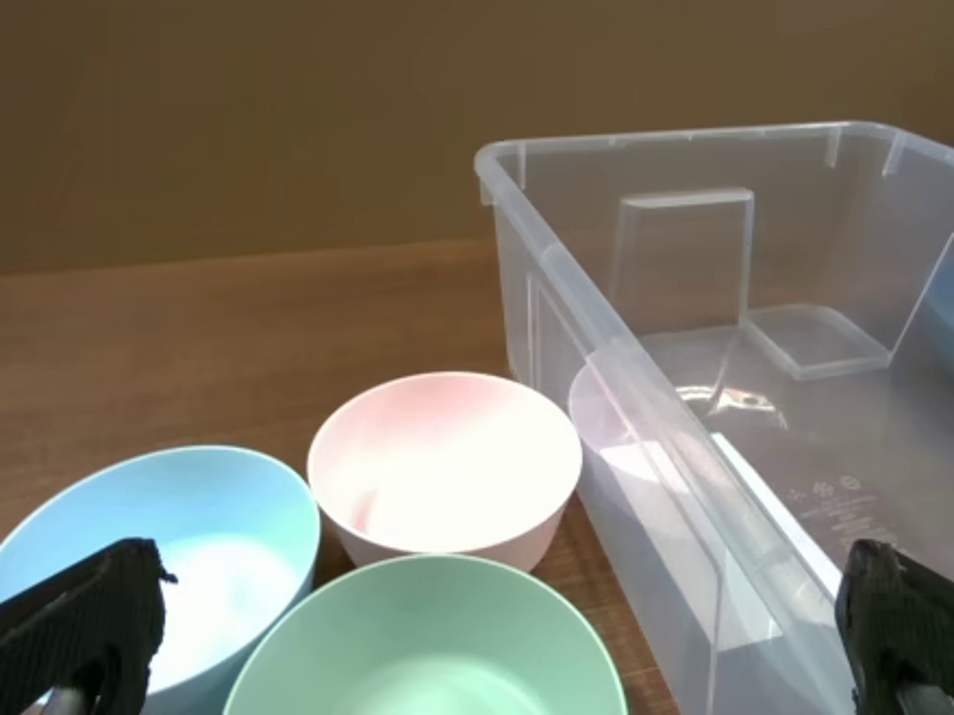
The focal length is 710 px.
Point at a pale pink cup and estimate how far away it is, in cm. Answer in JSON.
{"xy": [444, 463], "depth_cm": 35.8}
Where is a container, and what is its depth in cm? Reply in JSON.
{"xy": [855, 335], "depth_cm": 48.2}
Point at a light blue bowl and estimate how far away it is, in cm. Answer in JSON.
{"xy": [211, 498], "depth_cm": 31.3}
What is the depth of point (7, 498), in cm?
34.8
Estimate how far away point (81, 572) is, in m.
0.08
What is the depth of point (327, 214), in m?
0.59
